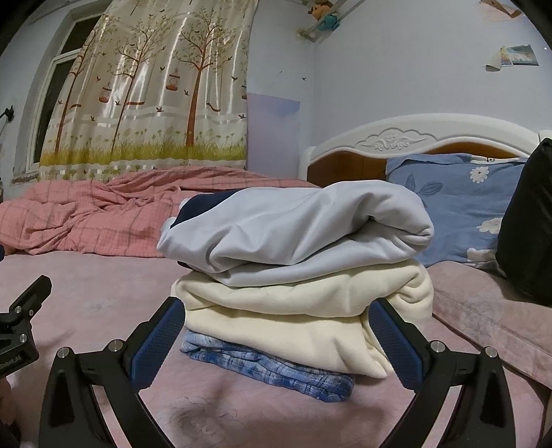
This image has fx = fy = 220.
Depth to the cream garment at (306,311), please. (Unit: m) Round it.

0.18 m

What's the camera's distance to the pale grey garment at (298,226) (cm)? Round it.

18 cm

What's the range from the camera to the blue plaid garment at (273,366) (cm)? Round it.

18 cm

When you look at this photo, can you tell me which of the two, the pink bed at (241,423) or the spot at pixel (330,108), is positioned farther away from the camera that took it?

The spot at pixel (330,108)

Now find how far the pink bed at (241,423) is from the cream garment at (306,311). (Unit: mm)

120 mm

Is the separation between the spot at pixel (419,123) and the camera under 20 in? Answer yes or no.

No

